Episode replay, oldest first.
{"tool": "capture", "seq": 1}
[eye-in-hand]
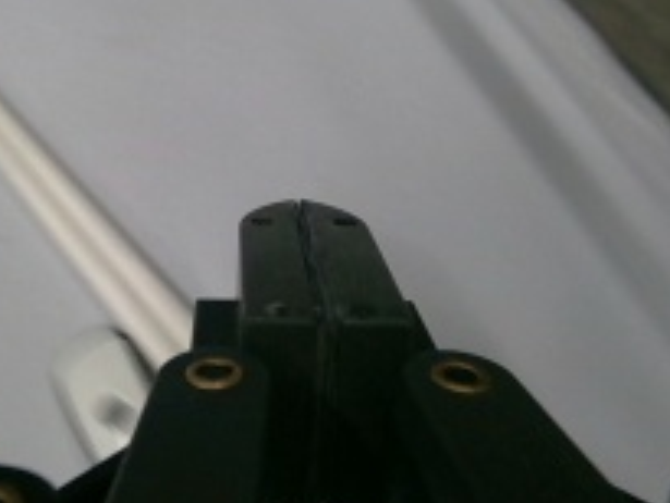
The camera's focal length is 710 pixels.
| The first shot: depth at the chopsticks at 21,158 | 16.5 centimetres |
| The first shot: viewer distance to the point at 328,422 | 7.5 centimetres |
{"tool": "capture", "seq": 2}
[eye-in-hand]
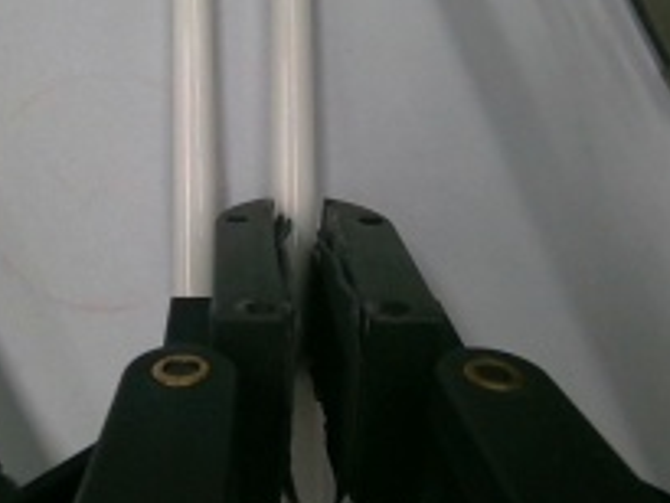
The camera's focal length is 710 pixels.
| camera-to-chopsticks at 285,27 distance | 11.7 centimetres |
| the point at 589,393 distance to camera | 11.8 centimetres |
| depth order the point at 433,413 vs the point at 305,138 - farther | the point at 305,138 |
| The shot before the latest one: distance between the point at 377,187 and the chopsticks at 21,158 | 8.6 centimetres |
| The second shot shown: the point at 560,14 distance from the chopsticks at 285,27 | 4.7 centimetres |
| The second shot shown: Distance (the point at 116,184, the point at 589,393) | 8.0 centimetres |
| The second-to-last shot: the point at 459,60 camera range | 17.4 centimetres |
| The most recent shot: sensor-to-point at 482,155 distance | 12.0 centimetres |
